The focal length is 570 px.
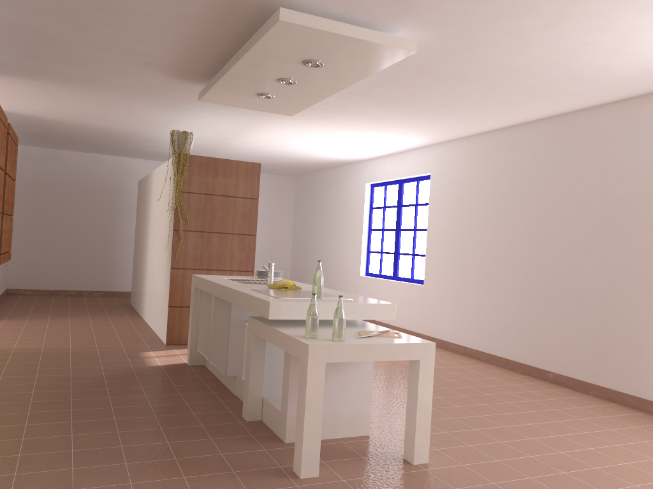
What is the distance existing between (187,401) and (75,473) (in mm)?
1285

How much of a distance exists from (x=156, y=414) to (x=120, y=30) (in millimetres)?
2554

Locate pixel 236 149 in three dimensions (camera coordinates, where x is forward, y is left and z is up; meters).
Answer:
(8.51, 1.36, 1.42)

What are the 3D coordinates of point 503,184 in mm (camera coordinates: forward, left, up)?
(5957, -1864, 628)

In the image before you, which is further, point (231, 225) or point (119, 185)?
point (119, 185)

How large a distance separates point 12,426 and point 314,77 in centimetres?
297

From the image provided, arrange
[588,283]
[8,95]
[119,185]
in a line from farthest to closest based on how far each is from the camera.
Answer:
[119,185] > [8,95] > [588,283]

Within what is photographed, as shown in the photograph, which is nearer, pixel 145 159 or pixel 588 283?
pixel 588 283

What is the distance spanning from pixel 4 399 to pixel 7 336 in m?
2.43

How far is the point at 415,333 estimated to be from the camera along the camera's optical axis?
7.26 metres

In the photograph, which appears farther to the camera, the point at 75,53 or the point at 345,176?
the point at 345,176

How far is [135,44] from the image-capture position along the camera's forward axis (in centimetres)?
410

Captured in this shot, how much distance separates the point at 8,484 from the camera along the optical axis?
247 cm

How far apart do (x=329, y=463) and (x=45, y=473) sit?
1348 millimetres

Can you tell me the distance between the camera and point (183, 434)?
10.6 ft

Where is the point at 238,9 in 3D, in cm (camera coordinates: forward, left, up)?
(336, 53, 140)

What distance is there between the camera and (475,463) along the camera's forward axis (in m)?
3.05

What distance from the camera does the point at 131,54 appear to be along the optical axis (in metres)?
4.32

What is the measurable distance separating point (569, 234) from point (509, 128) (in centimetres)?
140

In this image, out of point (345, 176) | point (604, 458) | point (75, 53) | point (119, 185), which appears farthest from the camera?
point (119, 185)

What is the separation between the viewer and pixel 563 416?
13.4 ft

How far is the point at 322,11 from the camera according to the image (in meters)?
3.32

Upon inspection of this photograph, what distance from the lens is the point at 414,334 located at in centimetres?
728
